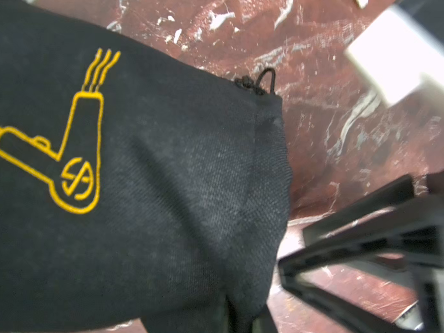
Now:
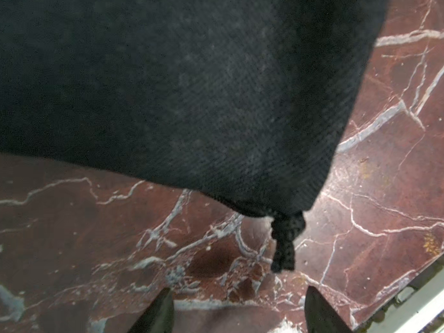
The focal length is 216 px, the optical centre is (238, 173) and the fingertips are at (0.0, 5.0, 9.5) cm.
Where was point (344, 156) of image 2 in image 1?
[275, 296]
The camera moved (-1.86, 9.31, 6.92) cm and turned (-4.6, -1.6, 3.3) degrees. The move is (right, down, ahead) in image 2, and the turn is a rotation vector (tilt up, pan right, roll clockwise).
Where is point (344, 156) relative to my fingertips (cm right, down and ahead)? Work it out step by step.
In image 1: (275, 296)
Lens distortion: small, but non-square pixels can throw off triangulation
Depth ≈ 12.7 cm
Right of the camera = (x - centre x) × depth / focal length = (344 - 238) × 12.7 / 216 = 6.2 cm
Down from the camera = (y - centre y) × depth / focal length = (156 - 173) × 12.7 / 216 = -1.0 cm
From the fingertips = (right, down, depth) - fingertips = (6.2, -1.0, 12.7) - (0.0, 5.0, 9.5) = (6.2, -6.0, 3.2) cm
Is that point where the fingertips would close? no
